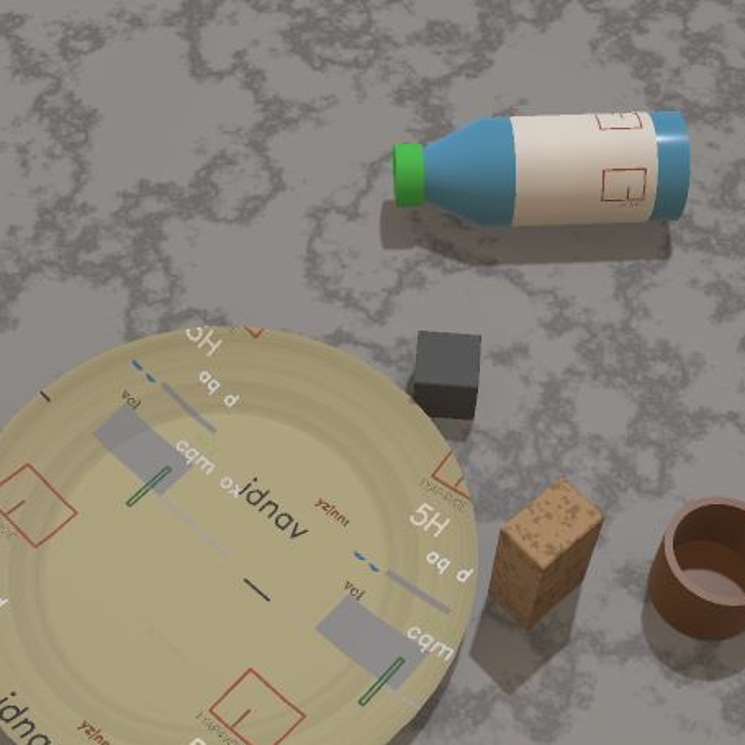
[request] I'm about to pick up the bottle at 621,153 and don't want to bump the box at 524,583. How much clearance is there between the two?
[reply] 16.1 cm.
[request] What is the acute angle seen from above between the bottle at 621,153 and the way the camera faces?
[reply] 87°.
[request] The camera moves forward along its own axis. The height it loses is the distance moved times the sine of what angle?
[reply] 57°.
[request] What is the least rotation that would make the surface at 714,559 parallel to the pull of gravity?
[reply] 90°.
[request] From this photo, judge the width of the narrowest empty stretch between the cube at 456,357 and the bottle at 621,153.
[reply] 7.1 cm.
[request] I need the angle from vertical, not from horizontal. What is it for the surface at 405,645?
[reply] 71°.
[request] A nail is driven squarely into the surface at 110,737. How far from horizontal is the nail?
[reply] 72°.
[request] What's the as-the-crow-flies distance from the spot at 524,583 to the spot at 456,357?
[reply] 11.4 cm.
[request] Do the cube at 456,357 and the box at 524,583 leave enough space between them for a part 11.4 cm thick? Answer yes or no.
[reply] No.
